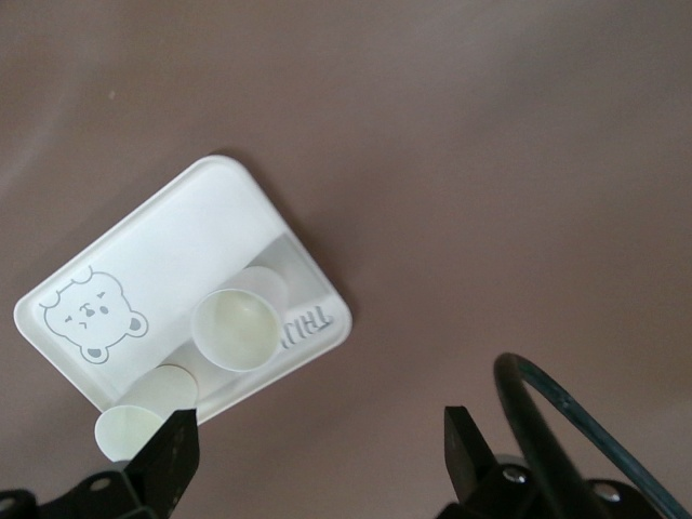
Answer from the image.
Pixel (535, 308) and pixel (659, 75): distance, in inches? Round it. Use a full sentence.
The estimated distance from pixel (659, 75) to pixel (535, 308) is 9 in.
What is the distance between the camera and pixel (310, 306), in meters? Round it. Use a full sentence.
The z-distance from the camera to pixel (310, 306) is 0.42 m.
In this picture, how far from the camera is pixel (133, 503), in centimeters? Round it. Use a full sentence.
From the lens, pixel (133, 503) is about 10 cm away.
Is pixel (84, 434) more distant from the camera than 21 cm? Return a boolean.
true
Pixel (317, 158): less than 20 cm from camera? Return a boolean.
false
